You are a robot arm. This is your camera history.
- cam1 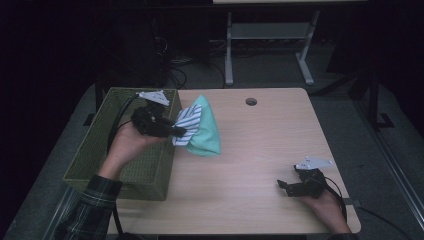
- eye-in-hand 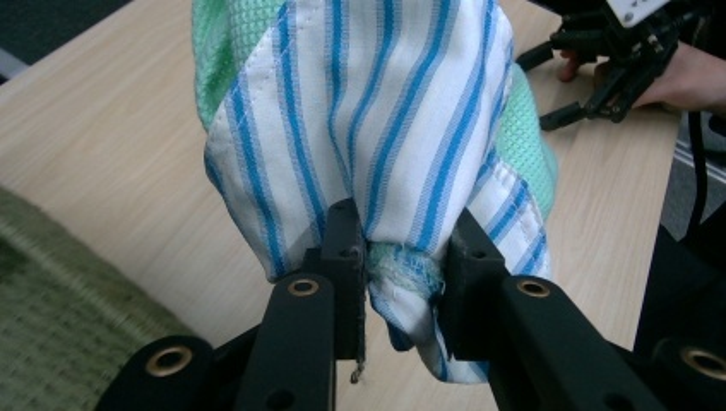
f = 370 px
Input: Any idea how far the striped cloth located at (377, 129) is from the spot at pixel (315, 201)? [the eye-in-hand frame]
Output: The segment joining the striped cloth located at (377, 129) and the spot at pixel (315, 201) has a length of 2.6 cm.
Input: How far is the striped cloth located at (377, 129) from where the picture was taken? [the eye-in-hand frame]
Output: The striped cloth located at (377, 129) lies at roughly 8.4 cm from the camera.
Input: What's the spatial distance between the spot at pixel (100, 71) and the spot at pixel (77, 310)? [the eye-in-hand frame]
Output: The spot at pixel (77, 310) lies at a distance from the spot at pixel (100, 71) of about 23.9 cm.
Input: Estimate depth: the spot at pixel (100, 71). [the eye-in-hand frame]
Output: The distance between the lens and the spot at pixel (100, 71) is 36.7 cm.
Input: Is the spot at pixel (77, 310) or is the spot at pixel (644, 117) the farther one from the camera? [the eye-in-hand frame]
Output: Of the spot at pixel (77, 310) and the spot at pixel (644, 117), the camera is farther from the spot at pixel (644, 117).
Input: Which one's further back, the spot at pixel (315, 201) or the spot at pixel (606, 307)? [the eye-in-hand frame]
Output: When the spot at pixel (315, 201) and the spot at pixel (606, 307) are compared by camera distance, the farther is the spot at pixel (606, 307).
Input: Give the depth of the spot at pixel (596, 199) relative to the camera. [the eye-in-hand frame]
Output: The depth of the spot at pixel (596, 199) is 36.6 cm.
